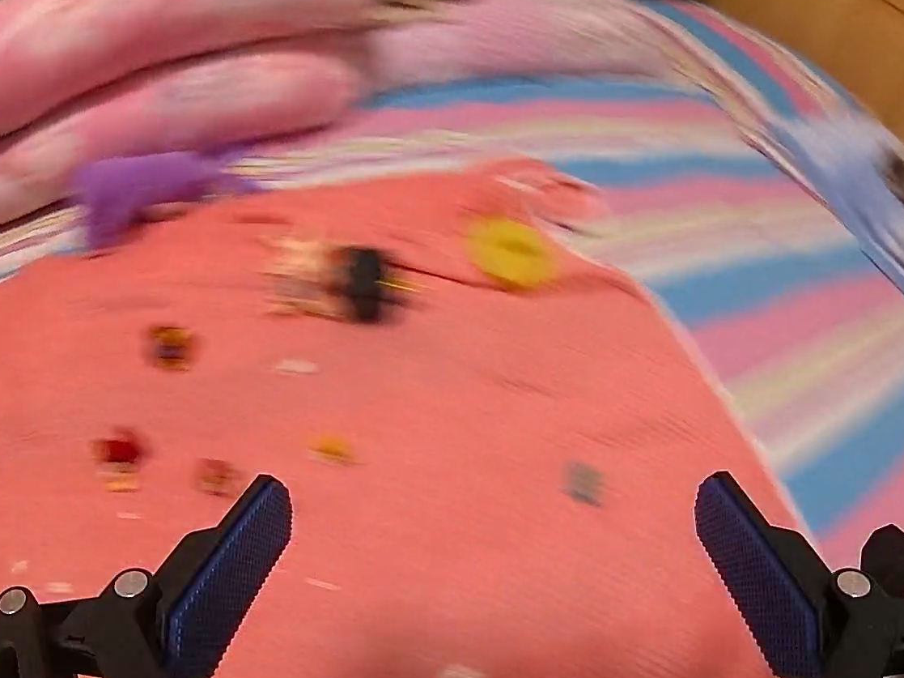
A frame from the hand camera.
**Question:** What's the minimum gripper opening that fits around the yellow round disc @ column 508, row 249?
**Answer:** Roughly 84 mm.

